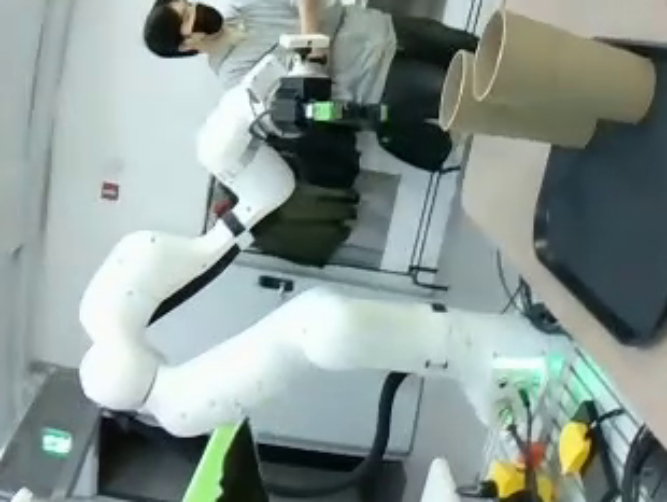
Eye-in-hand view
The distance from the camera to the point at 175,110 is 450.6cm.
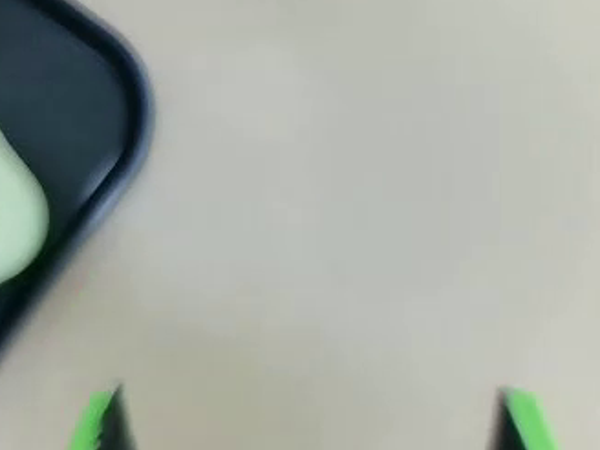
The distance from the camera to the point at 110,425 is 12.4cm.
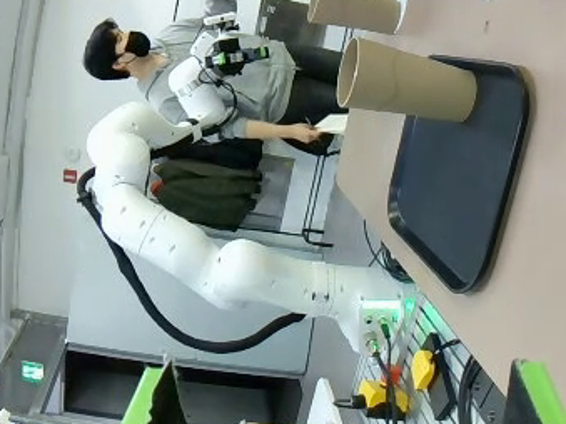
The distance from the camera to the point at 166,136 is 139.1cm.
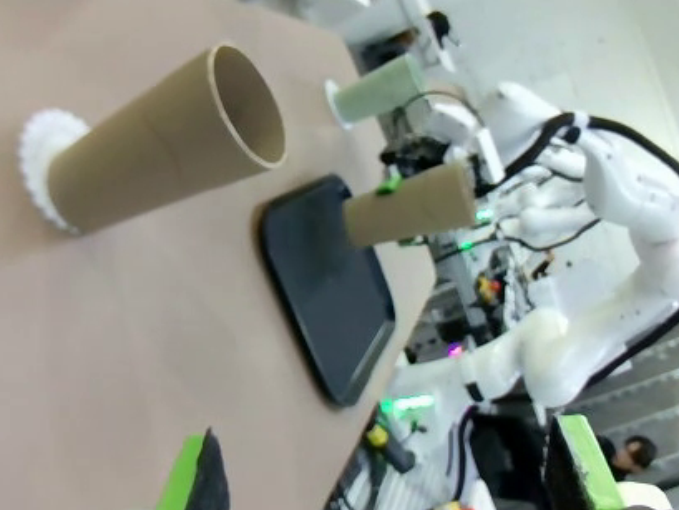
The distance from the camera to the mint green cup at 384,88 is 101.8cm.
